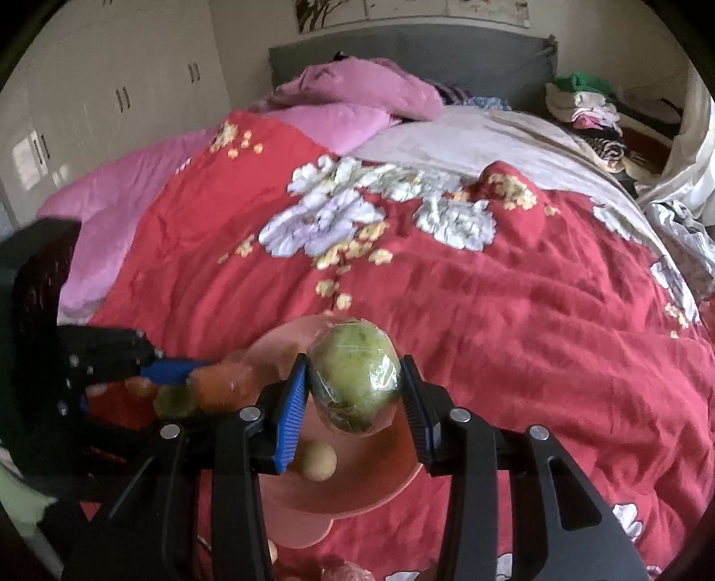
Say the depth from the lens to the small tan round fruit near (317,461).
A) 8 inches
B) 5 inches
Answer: B) 5 inches
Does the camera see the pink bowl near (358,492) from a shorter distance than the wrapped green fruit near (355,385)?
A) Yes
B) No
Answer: B) No
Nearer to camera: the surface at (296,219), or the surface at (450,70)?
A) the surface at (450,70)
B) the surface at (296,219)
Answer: B) the surface at (296,219)
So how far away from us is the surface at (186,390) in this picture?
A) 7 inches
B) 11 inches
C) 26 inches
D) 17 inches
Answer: A) 7 inches
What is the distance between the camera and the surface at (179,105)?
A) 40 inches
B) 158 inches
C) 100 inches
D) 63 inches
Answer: D) 63 inches
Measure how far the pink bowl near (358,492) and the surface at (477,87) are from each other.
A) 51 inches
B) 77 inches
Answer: B) 77 inches
